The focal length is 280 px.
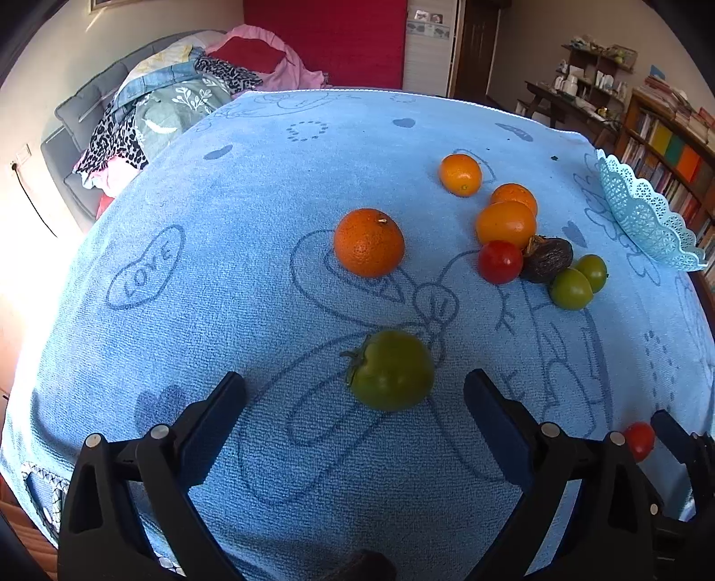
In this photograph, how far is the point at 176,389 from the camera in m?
0.109

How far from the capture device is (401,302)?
0.148 metres

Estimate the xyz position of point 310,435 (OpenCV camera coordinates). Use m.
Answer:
(-0.019, 0.059, 0.105)

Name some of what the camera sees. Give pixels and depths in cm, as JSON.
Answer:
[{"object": "green tomato", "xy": [391, 370], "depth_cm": 9.6}]

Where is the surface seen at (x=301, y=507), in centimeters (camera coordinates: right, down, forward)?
(-2.2, 8.7, 8.6)

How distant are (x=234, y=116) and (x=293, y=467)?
1.458 feet

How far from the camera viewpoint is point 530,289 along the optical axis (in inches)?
6.15

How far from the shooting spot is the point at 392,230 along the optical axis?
14.0 cm

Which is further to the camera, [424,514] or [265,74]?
[265,74]

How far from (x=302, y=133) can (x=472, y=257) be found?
23.8 cm

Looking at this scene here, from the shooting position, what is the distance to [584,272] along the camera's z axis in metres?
0.145

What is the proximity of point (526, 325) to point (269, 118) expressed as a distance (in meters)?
0.383

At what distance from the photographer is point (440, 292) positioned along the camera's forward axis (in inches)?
6.03

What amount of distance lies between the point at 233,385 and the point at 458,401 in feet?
0.330

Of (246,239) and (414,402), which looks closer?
(414,402)

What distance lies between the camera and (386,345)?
0.101 m

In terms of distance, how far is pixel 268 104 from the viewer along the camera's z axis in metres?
0.354

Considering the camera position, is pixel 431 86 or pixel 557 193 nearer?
pixel 557 193
